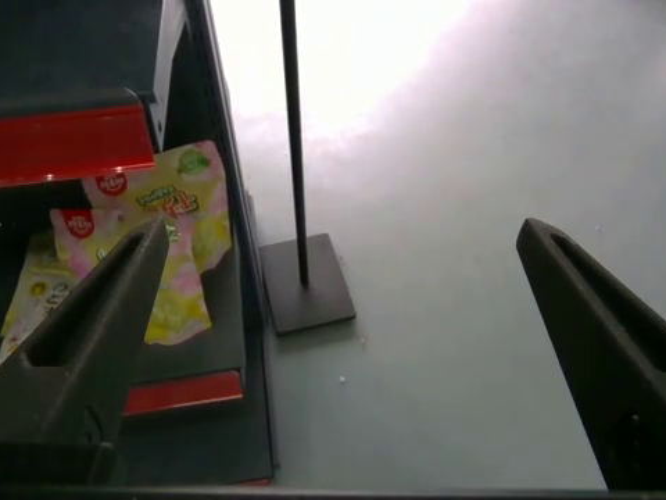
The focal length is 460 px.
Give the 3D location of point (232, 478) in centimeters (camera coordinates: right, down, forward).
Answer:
(-19.1, 43.2, 84.5)

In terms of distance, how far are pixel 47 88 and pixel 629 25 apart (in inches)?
87.44

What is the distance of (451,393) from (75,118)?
0.987 m

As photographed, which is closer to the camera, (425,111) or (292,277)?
(292,277)

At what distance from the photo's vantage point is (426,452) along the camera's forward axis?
0.983m

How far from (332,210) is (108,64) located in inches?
41.37

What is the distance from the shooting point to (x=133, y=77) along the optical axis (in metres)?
0.266

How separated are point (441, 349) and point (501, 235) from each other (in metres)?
0.393

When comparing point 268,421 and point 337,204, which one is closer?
point 268,421

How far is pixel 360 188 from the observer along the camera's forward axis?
4.481 feet

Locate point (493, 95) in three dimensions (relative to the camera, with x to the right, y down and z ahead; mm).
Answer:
(553, -537, 1608)

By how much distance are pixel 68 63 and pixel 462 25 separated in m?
1.867

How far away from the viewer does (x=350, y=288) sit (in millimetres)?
1186

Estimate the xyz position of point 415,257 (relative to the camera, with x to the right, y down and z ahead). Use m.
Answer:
(0.220, 0.021, 1.243)

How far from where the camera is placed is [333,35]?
1.790 meters

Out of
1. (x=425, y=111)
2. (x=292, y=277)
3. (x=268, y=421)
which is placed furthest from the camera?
(x=425, y=111)

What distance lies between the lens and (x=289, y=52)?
72.1 centimetres

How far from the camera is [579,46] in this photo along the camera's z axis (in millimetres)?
1772

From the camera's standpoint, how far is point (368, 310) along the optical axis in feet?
3.787

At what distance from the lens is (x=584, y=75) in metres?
1.676

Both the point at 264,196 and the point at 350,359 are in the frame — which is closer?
the point at 350,359

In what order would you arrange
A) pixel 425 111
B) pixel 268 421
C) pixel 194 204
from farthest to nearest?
pixel 425 111 > pixel 268 421 > pixel 194 204

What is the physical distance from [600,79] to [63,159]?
1.875m
